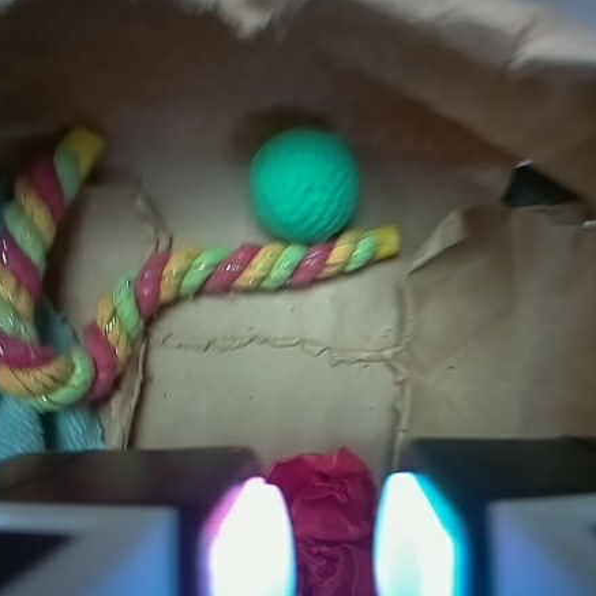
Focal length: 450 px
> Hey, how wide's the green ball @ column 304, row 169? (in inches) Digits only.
1.6
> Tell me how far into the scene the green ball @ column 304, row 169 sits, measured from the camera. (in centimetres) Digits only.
15.8
